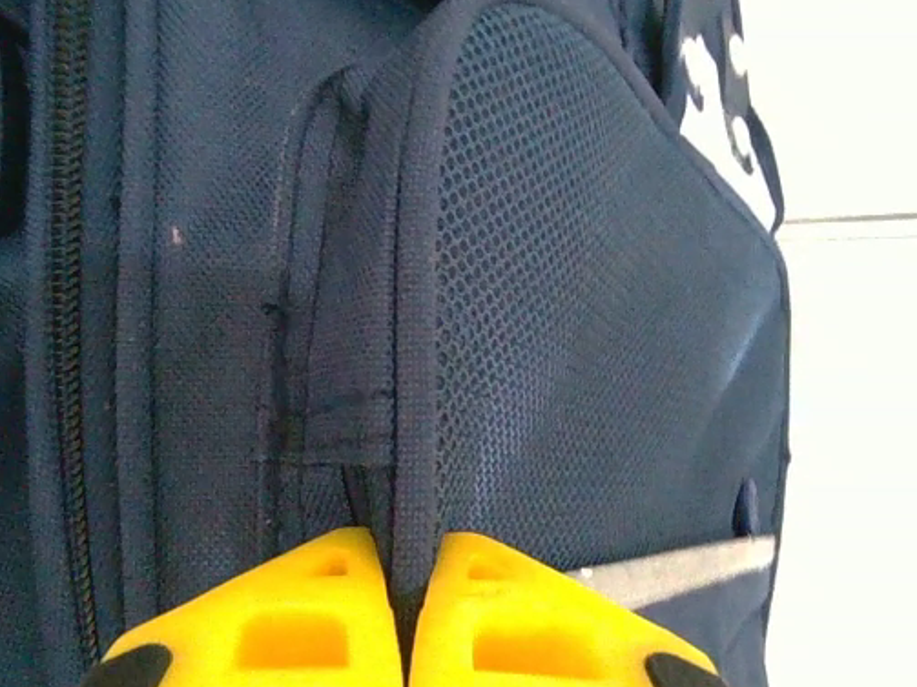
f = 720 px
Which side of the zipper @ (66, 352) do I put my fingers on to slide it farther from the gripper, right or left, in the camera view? right
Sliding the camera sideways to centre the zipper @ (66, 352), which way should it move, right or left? left
